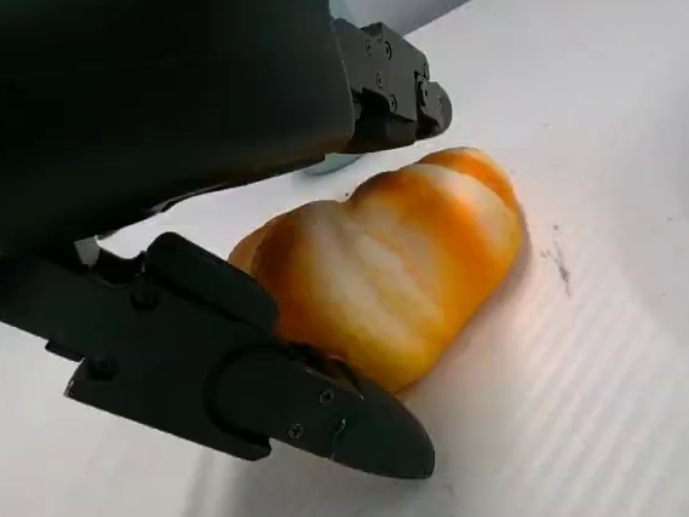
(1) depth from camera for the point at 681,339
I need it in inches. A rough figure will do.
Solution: 4 in
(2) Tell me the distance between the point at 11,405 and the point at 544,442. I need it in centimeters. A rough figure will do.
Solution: 33 cm
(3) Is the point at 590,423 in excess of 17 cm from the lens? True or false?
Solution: False
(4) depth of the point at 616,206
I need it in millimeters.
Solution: 144 mm
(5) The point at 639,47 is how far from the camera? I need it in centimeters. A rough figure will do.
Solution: 19 cm
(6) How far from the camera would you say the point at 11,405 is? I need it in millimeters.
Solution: 303 mm
